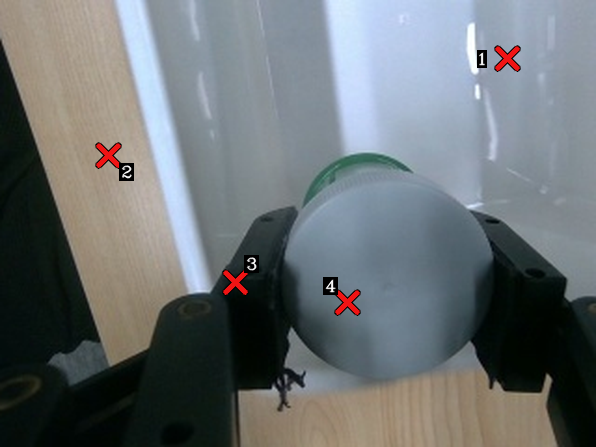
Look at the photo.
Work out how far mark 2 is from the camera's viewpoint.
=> 23.8 cm
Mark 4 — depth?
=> 8.1 cm
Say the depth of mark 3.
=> 7.5 cm
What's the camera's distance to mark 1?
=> 20.7 cm
